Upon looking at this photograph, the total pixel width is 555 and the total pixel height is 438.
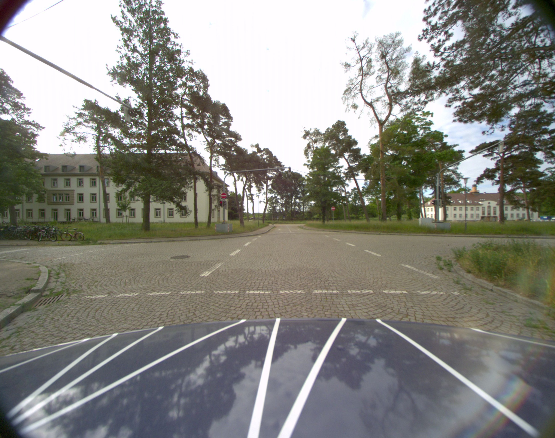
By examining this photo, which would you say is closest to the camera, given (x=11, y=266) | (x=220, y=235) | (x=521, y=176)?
(x=11, y=266)

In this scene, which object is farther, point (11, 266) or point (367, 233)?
point (367, 233)

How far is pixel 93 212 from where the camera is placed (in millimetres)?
44973

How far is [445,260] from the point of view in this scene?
7.86m

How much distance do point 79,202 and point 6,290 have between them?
55.7 meters

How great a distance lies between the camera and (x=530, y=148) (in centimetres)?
2451

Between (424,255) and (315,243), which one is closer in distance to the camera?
(424,255)

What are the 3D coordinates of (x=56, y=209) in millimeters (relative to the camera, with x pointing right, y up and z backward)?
(-50841, 2766, -44698)

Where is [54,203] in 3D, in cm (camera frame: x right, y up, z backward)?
(-5111, 397, -4438)

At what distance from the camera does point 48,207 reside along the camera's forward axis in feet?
146

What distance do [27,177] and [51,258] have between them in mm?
18988

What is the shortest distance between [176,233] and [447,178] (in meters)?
71.1

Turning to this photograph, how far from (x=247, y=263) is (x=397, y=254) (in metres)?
7.05

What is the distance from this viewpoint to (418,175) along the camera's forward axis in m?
31.3

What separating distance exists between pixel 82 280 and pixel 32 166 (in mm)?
23199

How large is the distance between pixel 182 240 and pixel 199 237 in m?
2.02

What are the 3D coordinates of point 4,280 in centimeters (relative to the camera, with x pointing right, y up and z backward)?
(-774, -166, -551)

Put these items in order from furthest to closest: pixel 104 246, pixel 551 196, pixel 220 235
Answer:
1. pixel 551 196
2. pixel 220 235
3. pixel 104 246

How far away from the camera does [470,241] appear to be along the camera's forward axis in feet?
47.9

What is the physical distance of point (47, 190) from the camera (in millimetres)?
40159

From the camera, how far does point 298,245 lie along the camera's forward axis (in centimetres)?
1200

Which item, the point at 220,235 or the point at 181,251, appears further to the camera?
the point at 220,235

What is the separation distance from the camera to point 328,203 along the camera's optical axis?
3326cm
